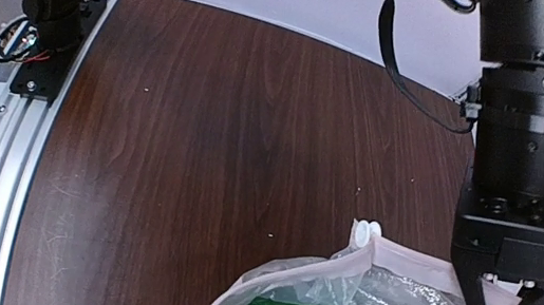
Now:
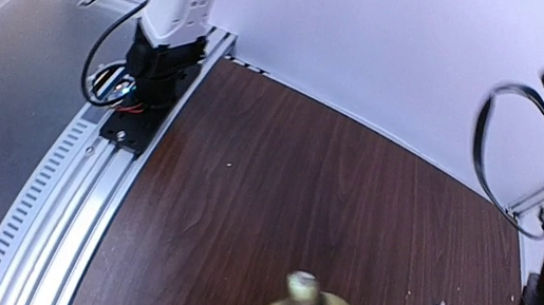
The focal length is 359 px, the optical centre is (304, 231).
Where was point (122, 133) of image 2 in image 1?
[31, 83]
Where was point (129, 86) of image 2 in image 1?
[34, 37]
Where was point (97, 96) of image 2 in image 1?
[3, 54]
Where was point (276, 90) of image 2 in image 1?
[188, 8]
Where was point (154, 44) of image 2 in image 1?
out of view
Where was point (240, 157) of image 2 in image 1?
[157, 80]
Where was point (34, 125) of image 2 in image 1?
out of view
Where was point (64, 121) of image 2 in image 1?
out of view
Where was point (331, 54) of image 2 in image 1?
out of view
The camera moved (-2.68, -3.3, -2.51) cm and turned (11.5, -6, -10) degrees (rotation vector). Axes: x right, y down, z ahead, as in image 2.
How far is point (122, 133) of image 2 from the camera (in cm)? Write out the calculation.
Same point in image 1: (31, 83)
Lens distortion: too large to triangulate
Estimated depth ≈ 41.4 cm
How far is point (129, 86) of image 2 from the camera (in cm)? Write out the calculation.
Same point in image 1: (34, 37)
Lens distortion: too large to triangulate
Estimated depth ≈ 46.2 cm
